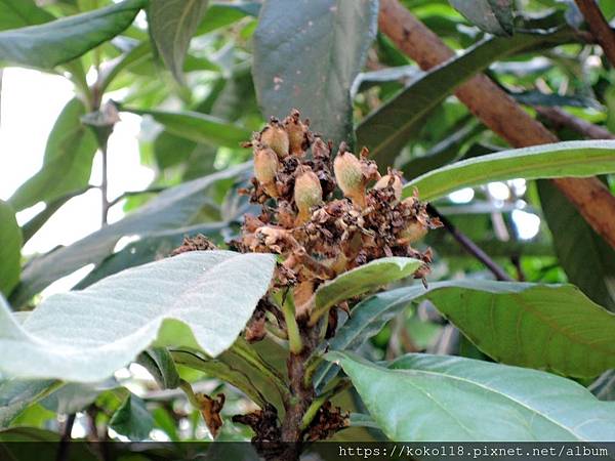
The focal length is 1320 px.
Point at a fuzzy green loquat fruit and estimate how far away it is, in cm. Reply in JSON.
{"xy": [306, 195], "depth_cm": 42.1}
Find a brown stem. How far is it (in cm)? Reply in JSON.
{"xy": [298, 392], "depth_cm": 42.8}
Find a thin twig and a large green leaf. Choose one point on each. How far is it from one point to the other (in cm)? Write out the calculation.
Thin twig: pixel (470, 246), depth ≈ 67.9 cm
Large green leaf: pixel (106, 238), depth ≈ 64.0 cm
Difference across the image ≈ 18.2 cm
Depth difference = 67.9 − 64.0 = 3.9 cm
Straight-line distance = √(difference across the image² + depth difference²) = √(18.2² + 3.9²) = 18.6 cm
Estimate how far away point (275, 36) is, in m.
0.526
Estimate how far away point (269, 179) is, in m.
0.436
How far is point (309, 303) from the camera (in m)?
0.426
